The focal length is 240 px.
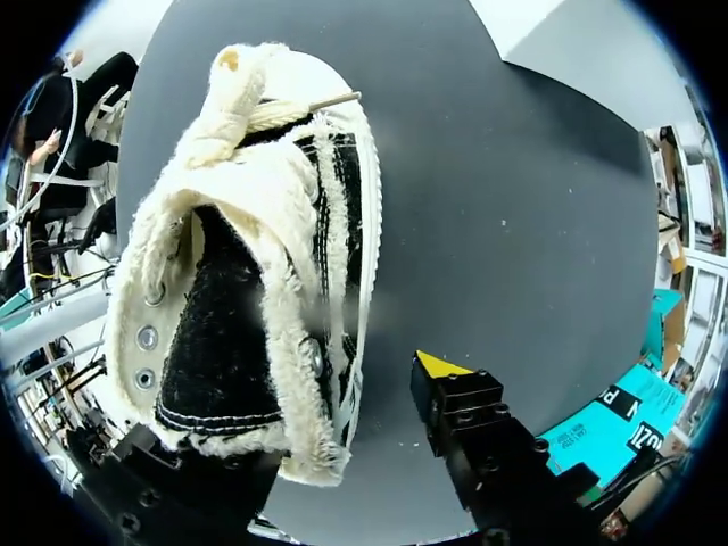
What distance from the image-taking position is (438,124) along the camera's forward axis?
12.5 cm

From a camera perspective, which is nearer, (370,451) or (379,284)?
(379,284)

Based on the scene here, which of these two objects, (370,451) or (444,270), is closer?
(444,270)

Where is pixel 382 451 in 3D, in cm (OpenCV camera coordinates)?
(1.7, 16.0, 16.7)

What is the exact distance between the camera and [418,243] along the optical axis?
0.137 meters

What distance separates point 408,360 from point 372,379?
0.093 ft

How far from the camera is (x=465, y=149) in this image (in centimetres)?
12.8

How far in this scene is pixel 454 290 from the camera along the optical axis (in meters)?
0.143

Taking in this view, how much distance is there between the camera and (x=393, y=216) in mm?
134

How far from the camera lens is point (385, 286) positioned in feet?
0.464

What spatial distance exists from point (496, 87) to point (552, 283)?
0.511 feet

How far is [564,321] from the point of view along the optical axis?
0.151 meters

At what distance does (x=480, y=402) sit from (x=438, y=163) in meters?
0.127

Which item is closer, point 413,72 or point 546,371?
point 413,72

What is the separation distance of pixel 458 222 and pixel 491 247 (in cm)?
2.9

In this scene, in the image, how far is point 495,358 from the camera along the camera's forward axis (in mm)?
153

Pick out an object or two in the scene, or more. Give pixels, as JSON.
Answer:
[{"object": "shoe", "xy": [249, 284]}]

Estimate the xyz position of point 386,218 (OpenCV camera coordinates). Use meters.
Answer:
(0.013, -0.029, 0.135)
